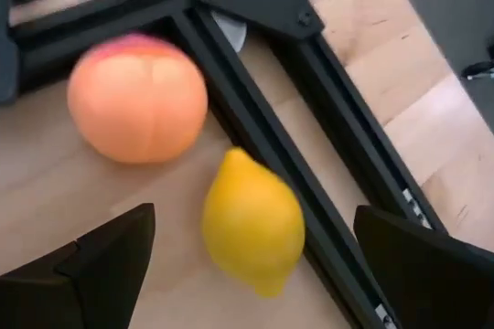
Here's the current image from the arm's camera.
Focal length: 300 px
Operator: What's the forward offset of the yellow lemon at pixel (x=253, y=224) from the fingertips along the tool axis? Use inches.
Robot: 0.3 in
